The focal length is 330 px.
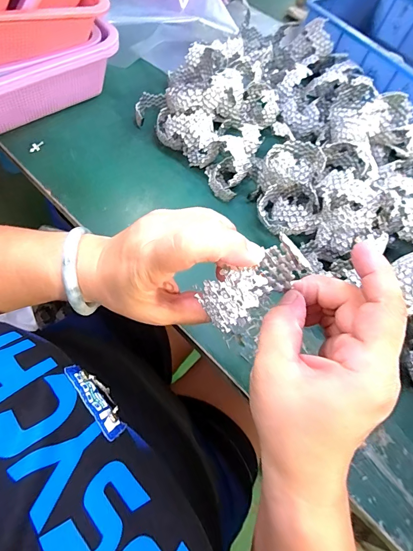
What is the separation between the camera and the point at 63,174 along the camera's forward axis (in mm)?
410

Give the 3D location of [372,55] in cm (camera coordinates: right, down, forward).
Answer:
(24.2, -33.1, 50.3)

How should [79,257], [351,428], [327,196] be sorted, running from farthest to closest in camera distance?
[327,196] → [79,257] → [351,428]

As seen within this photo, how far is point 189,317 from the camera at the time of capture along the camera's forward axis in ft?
0.72

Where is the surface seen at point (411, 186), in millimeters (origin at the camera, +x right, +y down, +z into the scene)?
(223, -103, 395)

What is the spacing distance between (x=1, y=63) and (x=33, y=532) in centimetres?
44.4

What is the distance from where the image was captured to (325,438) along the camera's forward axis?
0.593 feet

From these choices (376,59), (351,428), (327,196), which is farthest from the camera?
(376,59)

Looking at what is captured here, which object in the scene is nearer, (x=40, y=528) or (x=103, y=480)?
(x=40, y=528)

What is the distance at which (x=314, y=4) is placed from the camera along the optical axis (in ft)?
1.73

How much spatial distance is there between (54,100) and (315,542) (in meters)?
0.51

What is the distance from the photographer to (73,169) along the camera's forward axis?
0.41 metres

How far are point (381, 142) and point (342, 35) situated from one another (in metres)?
0.22

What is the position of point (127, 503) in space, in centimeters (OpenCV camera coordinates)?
(-4.3, 11.7, 18.3)

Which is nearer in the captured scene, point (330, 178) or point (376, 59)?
point (330, 178)

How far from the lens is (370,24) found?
25.48 inches

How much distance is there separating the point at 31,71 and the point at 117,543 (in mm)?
441

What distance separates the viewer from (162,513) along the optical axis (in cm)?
19.6

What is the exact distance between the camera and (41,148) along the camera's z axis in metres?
0.41

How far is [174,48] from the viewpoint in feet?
1.85

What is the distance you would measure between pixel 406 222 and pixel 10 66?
47.7 centimetres

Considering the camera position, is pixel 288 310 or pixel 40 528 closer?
pixel 40 528
